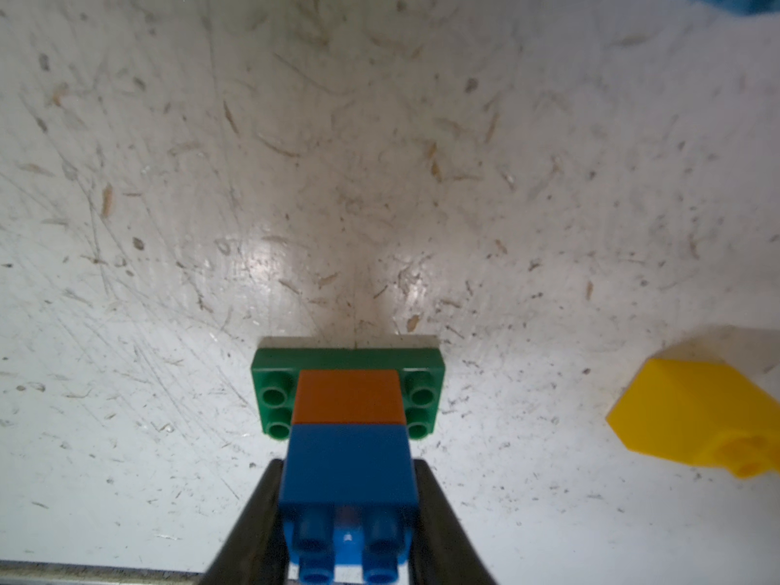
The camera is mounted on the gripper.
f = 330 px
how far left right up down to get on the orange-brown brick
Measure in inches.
left: 0.1 inches and up: 0.8 inches
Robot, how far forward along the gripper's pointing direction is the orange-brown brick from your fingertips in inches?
0.3 inches
